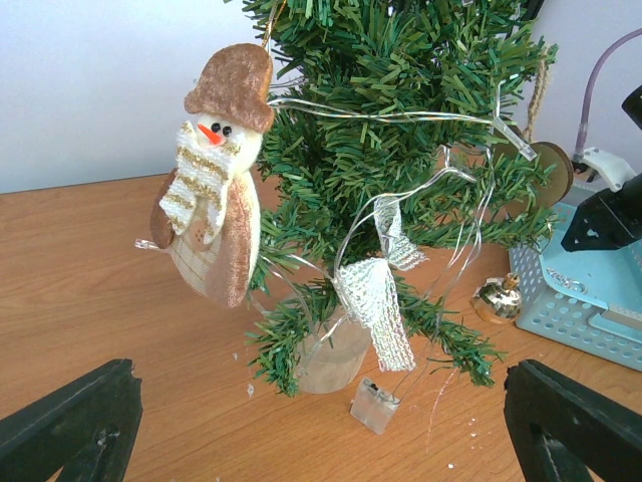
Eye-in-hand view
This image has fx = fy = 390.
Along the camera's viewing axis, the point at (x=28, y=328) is 0.367 m out.
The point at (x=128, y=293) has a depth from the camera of 0.417 m.
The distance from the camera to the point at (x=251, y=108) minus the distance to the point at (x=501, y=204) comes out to -0.084 m.
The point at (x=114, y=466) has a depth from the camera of 0.083 m.
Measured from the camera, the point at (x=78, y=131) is 0.525 m away.
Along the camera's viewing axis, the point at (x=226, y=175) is 0.162 m out.
